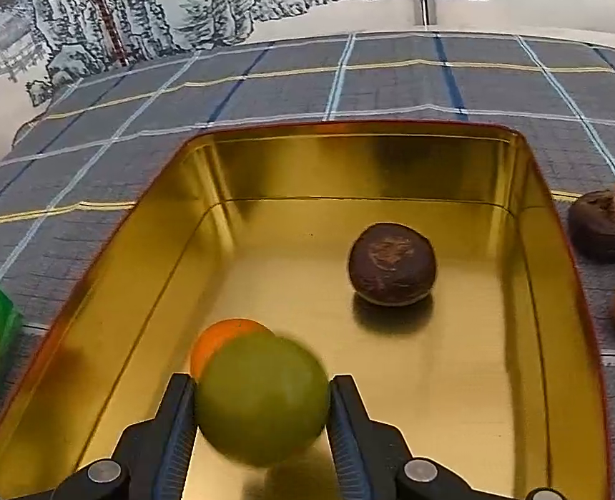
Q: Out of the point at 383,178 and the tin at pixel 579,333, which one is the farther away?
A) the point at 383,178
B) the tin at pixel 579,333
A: A
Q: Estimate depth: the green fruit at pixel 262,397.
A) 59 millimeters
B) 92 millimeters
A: B
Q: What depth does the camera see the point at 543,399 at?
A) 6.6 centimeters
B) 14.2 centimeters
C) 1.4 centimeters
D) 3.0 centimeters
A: B
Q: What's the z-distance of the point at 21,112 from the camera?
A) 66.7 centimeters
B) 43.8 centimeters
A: A
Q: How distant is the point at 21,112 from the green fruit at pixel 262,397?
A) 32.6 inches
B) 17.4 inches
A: A
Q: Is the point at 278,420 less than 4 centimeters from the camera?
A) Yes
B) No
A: B
